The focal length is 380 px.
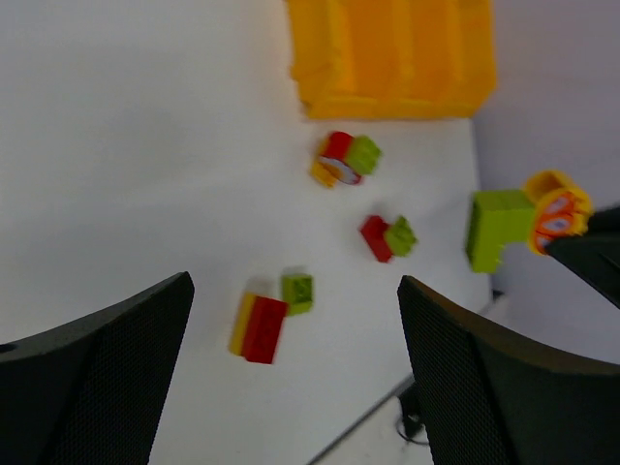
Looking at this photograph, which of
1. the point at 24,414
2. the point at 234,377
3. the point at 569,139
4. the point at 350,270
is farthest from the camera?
the point at 569,139

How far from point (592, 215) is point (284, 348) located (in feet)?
1.077

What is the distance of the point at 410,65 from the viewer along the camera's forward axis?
0.452 meters

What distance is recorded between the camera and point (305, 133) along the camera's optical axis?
17.87 inches

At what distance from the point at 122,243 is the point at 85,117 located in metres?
0.108

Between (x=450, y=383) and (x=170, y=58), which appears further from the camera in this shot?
(x=170, y=58)

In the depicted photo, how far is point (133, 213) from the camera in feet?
1.095

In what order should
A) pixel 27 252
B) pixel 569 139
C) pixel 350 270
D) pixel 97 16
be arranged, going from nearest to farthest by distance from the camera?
pixel 27 252 → pixel 97 16 → pixel 350 270 → pixel 569 139

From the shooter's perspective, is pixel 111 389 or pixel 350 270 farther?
pixel 350 270

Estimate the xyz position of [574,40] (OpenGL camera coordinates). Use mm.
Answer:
(413, 302, -582)

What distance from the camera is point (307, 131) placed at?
17.95 inches

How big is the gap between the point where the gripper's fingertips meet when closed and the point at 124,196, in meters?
0.242

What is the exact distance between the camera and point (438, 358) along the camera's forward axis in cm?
10.4

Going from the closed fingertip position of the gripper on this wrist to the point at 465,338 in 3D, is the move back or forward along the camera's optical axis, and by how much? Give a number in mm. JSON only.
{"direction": "back", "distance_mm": 62}

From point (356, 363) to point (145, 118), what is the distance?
39.9cm

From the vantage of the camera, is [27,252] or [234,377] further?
[234,377]

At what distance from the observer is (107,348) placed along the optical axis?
88mm

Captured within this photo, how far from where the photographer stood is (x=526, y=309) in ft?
2.568

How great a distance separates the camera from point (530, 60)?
63.2cm

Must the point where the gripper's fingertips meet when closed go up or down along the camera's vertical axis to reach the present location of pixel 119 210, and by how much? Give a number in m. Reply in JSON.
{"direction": "up", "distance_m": 0.039}

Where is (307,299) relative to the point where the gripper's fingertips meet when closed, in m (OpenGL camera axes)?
(0.005, -0.058, -0.293)

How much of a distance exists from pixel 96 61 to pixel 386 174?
1.246ft

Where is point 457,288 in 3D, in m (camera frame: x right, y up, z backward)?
(0.273, -0.097, -0.692)

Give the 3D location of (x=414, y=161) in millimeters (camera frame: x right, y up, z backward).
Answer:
(166, 116, -596)

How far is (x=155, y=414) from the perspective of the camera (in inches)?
4.60

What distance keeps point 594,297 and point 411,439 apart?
0.423m

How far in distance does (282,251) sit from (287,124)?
0.146 metres
